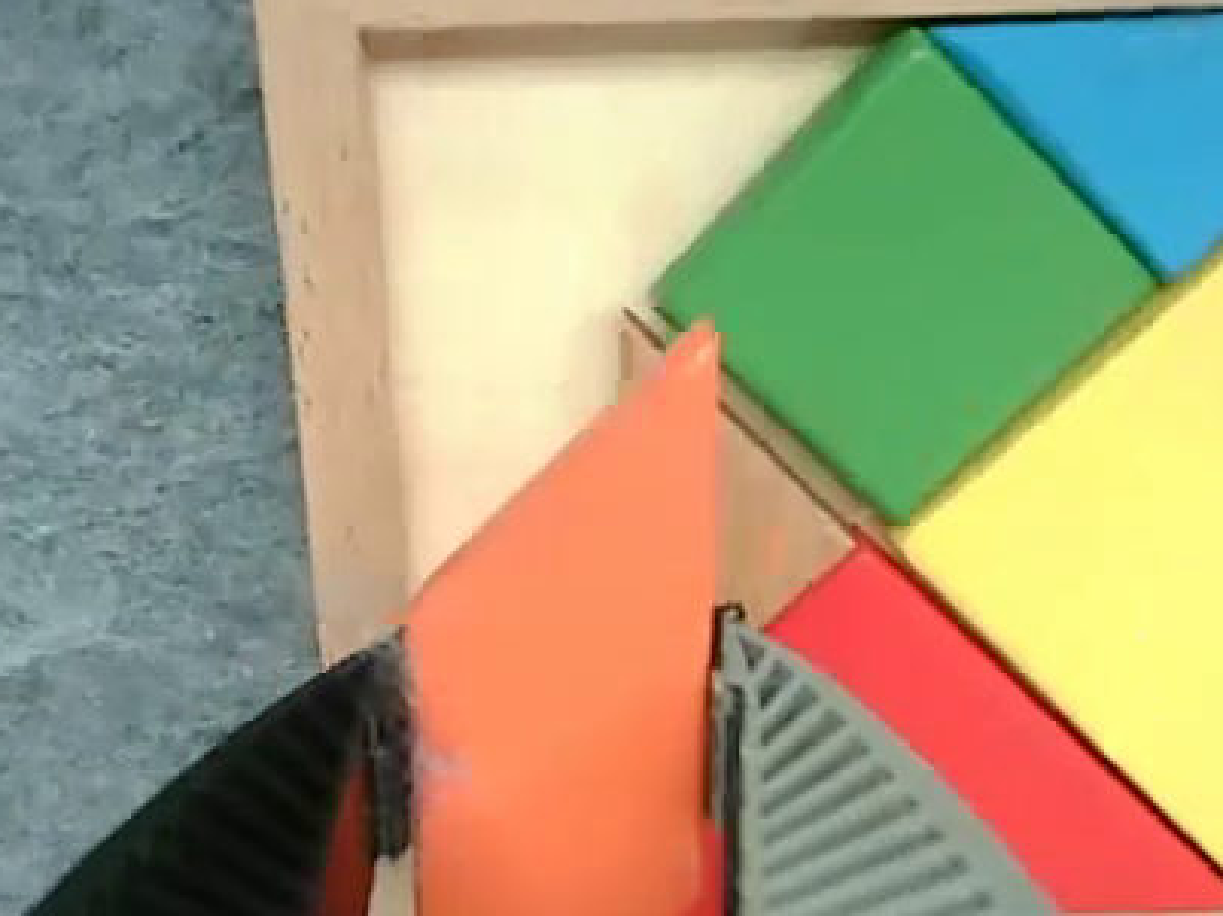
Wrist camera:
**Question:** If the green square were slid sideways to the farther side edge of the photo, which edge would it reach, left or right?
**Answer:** left

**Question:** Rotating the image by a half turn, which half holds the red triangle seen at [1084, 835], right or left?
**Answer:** left

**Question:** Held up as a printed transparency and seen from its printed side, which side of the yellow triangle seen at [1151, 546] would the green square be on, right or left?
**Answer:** left

